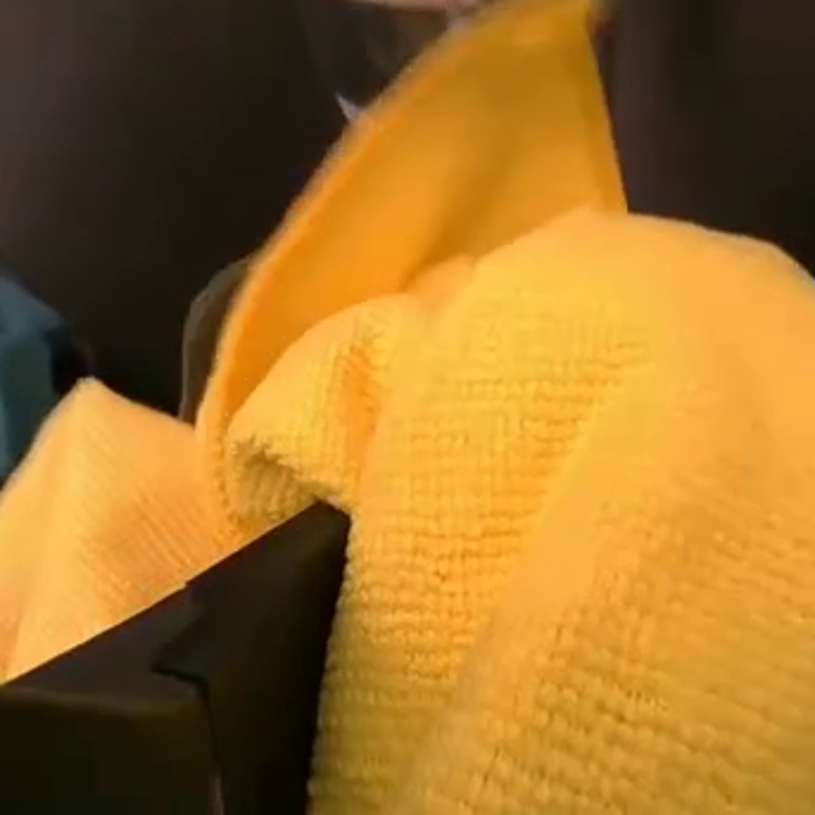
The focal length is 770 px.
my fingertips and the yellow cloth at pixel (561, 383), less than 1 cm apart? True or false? False
